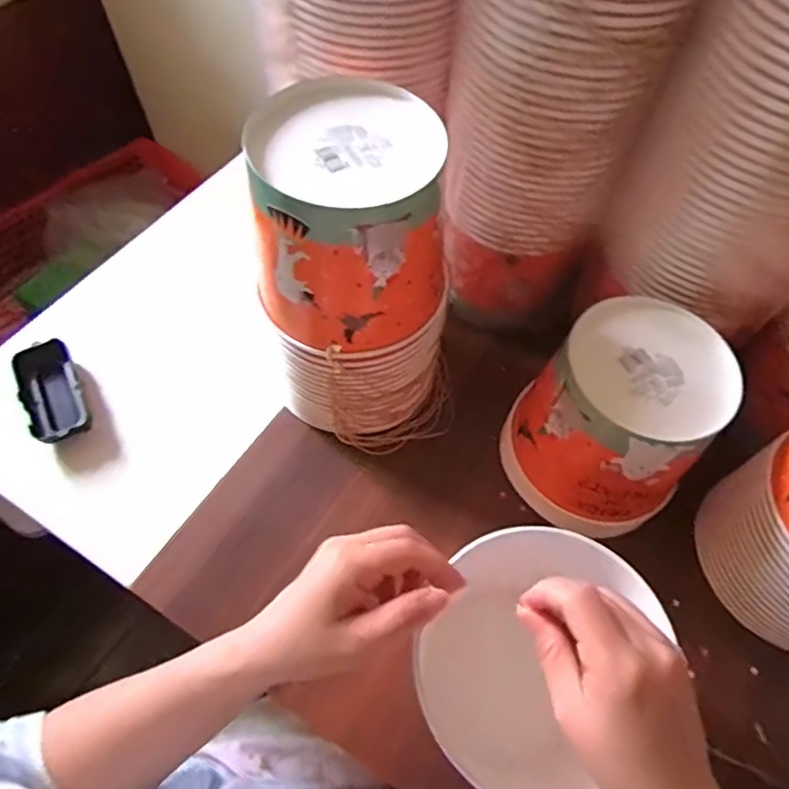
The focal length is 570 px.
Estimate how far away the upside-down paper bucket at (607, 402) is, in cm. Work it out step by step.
Opposite edges: (696, 316), (540, 516)
Actual span ~ 21.4 cm
Span in pixels = sqrt((696 - 540)**2 + (516 - 316)**2) = 254 px
Distance = focal length * actual span / span in pixels = 570 * 21.4 / 254 = 48.0 cm
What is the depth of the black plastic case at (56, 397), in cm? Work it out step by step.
Opposite edges: (34, 345), (66, 439)
Actual span ~ 9.4 cm
Span in pixels = sqrt((66 - 34)**2 + (439 - 345)**2) = 99 px
Distance = focal length * actual span / span in pixels = 570 * 9.4 / 99 = 54.1 cm
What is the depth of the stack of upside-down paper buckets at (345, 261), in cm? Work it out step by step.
Opposite edges: (345, 76), (345, 440)
Actual span ~ 30.3 cm
Span in pixels = 440 - 76 = 364 px
Distance = focal length * actual span / span in pixels = 570 * 30.3 / 364 = 47.4 cm
